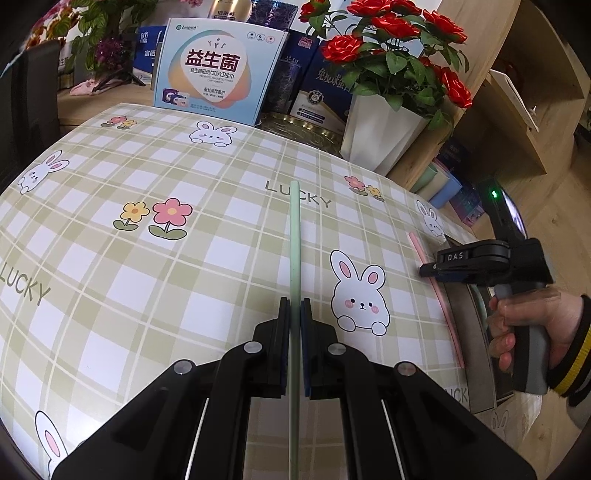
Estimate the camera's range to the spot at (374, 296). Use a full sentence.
Along the camera's viewing axis, the spot at (374, 296) is 225 millimeters out.
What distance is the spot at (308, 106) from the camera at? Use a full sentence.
The range from the camera to the spot at (308, 106) is 570 millimeters.
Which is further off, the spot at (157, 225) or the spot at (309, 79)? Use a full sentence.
Checking the spot at (157, 225) against the spot at (309, 79), the farther from the camera turns out to be the spot at (309, 79).
